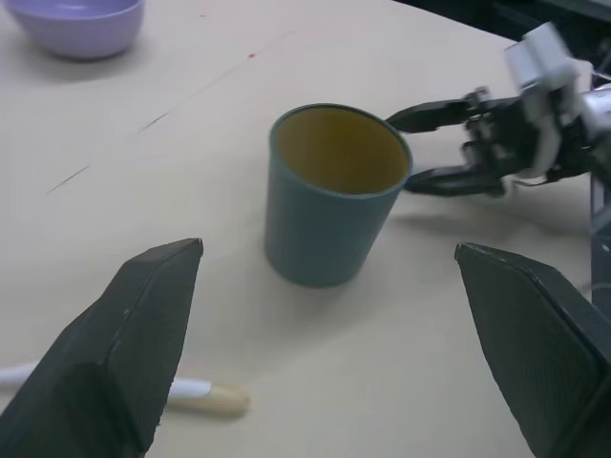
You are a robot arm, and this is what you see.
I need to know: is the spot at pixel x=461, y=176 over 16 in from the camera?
no
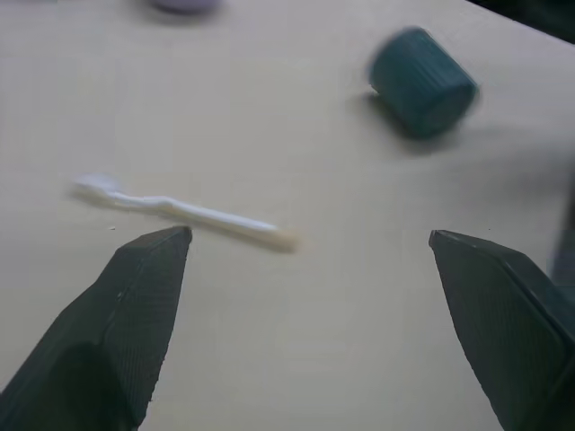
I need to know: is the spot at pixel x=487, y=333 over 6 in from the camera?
no
